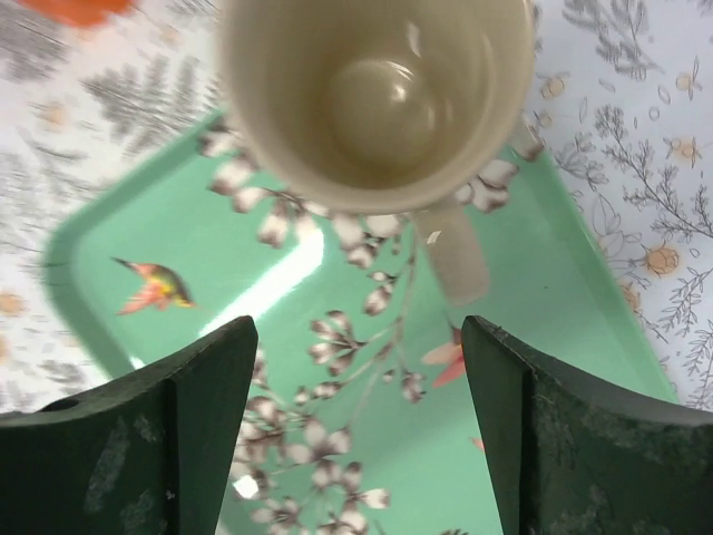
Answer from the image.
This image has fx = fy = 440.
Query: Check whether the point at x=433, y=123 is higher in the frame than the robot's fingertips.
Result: yes
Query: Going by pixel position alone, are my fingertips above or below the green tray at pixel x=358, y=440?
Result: above
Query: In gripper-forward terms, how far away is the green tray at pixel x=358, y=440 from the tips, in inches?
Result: approx. 1.0 in
